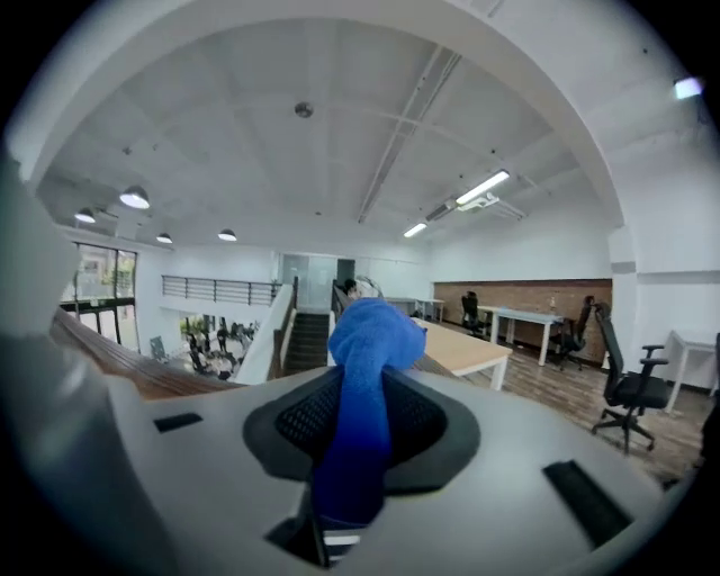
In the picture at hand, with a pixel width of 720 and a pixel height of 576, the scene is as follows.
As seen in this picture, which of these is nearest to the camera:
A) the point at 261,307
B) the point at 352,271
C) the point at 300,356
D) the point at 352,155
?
the point at 352,155

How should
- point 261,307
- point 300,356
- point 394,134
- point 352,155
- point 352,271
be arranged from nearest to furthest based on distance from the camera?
point 394,134, point 352,155, point 300,356, point 261,307, point 352,271

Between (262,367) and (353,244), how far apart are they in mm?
4747

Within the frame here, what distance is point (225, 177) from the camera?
317.4 centimetres

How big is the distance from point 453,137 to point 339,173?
2.502 m

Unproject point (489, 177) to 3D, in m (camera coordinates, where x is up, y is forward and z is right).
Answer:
(1.674, 2.080, 2.029)

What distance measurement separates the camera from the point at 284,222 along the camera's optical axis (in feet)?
18.213

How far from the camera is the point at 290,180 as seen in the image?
3.736m

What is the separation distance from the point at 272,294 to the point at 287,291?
135.3cm

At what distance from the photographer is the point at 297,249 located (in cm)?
579.5

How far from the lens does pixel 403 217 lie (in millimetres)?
5287

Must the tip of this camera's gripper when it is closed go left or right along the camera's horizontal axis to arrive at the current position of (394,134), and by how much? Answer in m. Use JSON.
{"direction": "right", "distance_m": 0.475}

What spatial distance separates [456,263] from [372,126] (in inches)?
175.02

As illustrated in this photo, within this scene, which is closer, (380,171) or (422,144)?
(422,144)

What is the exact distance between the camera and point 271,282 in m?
5.829

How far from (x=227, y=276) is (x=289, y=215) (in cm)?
336.1

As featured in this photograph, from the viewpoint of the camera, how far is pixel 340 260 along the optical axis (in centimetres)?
792.6

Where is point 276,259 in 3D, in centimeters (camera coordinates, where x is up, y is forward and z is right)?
(91.1, 641.0, -352.1)

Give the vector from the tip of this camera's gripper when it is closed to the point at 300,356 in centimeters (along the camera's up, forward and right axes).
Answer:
(-203.4, 427.0, -173.3)

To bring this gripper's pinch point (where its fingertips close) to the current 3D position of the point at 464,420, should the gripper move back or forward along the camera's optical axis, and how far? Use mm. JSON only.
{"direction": "back", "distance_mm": 30}

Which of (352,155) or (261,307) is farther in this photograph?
(261,307)

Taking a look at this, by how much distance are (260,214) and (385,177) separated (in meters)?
4.678

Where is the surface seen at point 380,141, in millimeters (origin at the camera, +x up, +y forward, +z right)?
(2451, 2451, 310)

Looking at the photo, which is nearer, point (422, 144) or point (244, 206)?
point (422, 144)

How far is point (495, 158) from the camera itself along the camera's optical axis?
2.064 m

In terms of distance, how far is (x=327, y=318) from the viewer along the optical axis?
5.715m

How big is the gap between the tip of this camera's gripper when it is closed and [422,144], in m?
3.354
